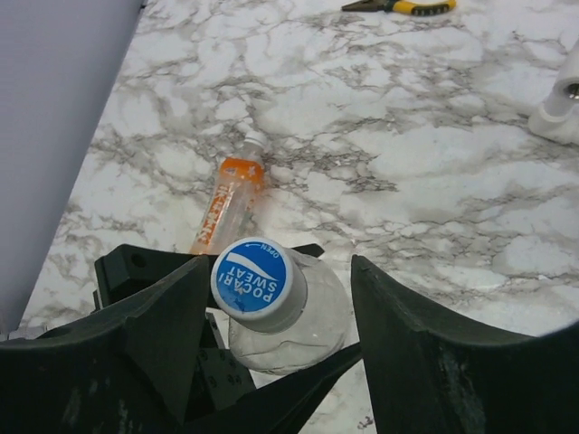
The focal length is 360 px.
the bottle located at x=240, y=178 horizontal side vs hand = left
fingertips → the cap located at x=258, y=284 (millimeters) = 30
the bottle located at x=240, y=178 ahead of fingertips along the gripper's pointing direction (millimeters) = 264
